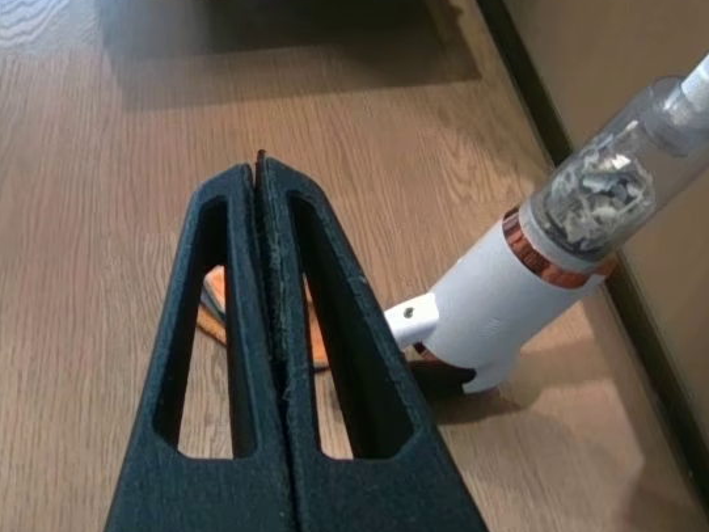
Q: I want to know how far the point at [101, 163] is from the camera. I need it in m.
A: 0.931
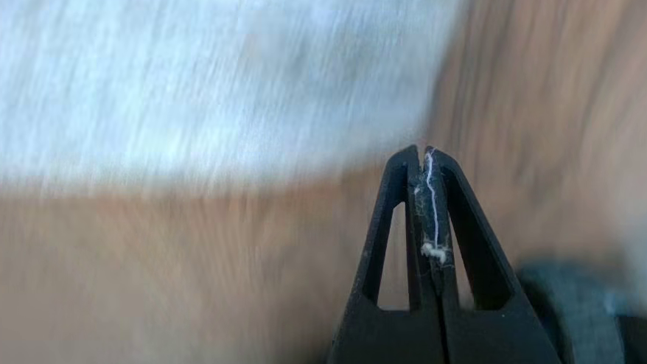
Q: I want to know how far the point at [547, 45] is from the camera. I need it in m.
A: 0.275
